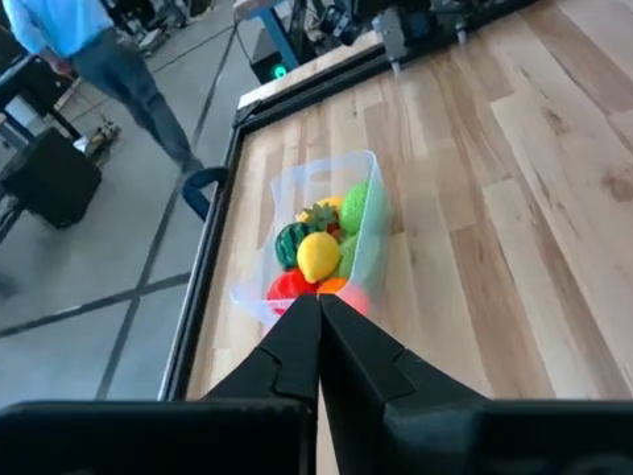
(1) Lateral offset direction of the container at (373,251) relative to the TCP: left or right?
Solution: Right
(2) How far should I advance the hand so its fingertips are level with the container at (373,251) in m? Round it.
Solution: Approx. 0.30 m
